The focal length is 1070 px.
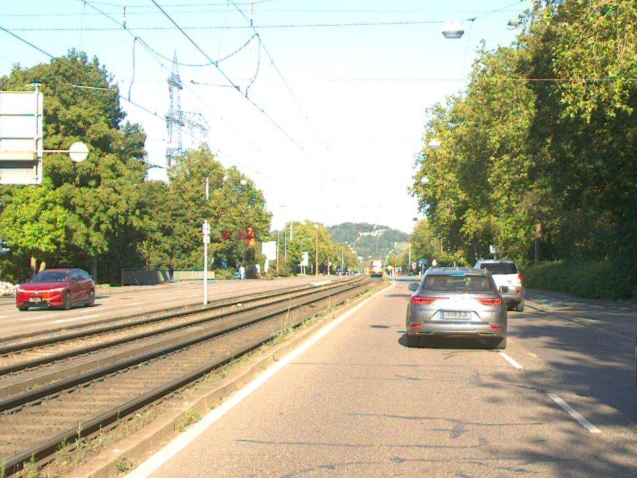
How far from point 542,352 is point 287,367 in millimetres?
5681

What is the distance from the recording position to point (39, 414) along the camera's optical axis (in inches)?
510

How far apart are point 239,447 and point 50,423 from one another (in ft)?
13.3

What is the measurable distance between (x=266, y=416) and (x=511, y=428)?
250 centimetres

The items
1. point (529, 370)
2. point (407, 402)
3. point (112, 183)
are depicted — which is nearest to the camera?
point (407, 402)

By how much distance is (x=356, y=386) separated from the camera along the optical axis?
13.7 meters

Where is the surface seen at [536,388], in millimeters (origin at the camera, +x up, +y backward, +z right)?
(-1822, -13370, 2768)

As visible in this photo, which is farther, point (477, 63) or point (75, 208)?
point (75, 208)

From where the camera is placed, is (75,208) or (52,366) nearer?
(52,366)

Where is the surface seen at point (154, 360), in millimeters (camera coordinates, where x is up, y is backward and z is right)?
(-2092, -19538, -2919)

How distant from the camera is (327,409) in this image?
11.3 meters

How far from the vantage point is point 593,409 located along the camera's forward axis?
11.5 meters

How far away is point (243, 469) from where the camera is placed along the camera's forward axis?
807 centimetres

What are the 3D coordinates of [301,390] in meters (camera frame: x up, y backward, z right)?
(-1.79, -13.26, -0.20)

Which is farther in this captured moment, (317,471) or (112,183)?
(112,183)

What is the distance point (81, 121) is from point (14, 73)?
700cm

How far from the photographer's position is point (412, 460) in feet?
27.9

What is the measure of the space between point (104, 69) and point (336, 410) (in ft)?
235

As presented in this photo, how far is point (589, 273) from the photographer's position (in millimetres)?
49585

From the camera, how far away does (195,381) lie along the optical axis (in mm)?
15569

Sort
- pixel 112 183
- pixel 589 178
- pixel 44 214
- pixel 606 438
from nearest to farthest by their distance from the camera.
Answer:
1. pixel 606 438
2. pixel 589 178
3. pixel 44 214
4. pixel 112 183

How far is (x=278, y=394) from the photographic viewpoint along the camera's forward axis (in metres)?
12.8

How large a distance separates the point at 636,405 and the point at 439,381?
3109mm
